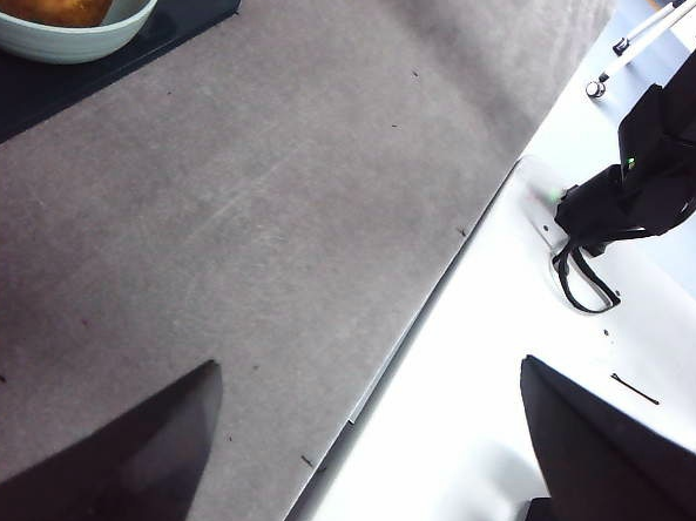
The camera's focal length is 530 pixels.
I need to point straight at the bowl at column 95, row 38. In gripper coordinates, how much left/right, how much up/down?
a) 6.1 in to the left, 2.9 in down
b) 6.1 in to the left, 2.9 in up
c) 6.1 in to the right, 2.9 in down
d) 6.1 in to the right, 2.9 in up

b)

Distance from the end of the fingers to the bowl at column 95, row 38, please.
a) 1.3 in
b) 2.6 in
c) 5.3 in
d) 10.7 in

d)

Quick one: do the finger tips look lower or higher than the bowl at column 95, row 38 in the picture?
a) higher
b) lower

b)

